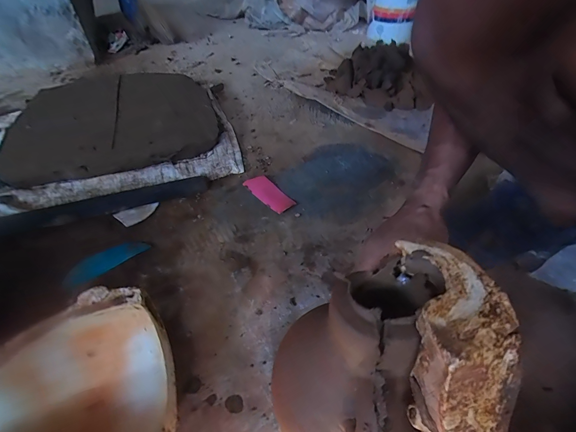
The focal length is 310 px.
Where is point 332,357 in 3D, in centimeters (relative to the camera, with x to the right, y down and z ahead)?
(3.0, 9.6, 20.8)

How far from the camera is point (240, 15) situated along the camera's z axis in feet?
4.448

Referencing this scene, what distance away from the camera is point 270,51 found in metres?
1.060

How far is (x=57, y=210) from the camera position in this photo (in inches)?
19.82

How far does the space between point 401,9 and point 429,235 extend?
1.035 m

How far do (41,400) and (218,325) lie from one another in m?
0.185

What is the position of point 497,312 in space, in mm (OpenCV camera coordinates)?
(109, 50, 160)

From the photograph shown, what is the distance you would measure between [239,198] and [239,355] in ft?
0.904

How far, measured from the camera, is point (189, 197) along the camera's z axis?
0.554m

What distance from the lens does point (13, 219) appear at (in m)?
0.475

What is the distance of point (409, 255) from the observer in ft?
0.662

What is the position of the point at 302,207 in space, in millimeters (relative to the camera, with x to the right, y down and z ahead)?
(26, -14, 538)

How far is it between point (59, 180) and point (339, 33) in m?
1.107

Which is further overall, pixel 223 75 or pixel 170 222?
pixel 223 75

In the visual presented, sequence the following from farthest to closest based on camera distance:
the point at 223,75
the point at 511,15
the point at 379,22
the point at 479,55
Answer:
the point at 379,22, the point at 223,75, the point at 479,55, the point at 511,15

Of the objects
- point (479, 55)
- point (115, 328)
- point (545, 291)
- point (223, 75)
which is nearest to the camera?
point (479, 55)

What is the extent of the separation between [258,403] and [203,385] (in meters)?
0.066

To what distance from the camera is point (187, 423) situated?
31.9 centimetres

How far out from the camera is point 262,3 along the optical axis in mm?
1295

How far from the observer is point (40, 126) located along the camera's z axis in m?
0.657

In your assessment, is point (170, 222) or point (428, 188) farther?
point (170, 222)

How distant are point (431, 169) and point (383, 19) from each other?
962mm

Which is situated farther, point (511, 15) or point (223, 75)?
point (223, 75)
